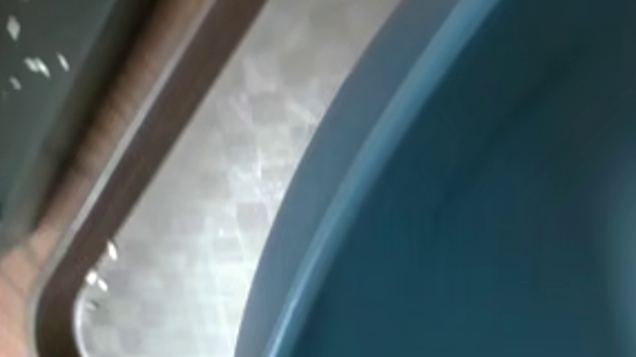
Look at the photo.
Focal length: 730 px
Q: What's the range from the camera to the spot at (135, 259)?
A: approximately 277 mm
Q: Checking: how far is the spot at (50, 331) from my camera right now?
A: approximately 290 mm
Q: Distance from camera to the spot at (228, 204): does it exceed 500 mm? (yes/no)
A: no
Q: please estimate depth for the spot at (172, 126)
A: approximately 253 mm
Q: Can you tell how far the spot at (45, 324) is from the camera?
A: approximately 287 mm
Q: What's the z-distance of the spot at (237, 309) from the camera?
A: approximately 268 mm
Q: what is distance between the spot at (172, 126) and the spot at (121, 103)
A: approximately 22 mm
